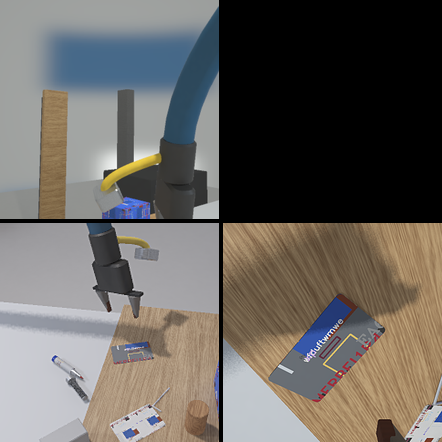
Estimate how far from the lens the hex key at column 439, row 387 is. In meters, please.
0.257

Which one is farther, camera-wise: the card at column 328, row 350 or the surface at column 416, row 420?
surface at column 416, row 420

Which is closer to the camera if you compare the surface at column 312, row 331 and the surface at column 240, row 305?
surface at column 240, row 305

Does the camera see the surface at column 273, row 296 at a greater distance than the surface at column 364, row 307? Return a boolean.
False

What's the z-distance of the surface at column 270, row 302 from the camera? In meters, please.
0.162

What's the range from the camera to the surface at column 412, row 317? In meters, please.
0.206

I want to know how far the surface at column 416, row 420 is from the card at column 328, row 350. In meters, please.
0.148

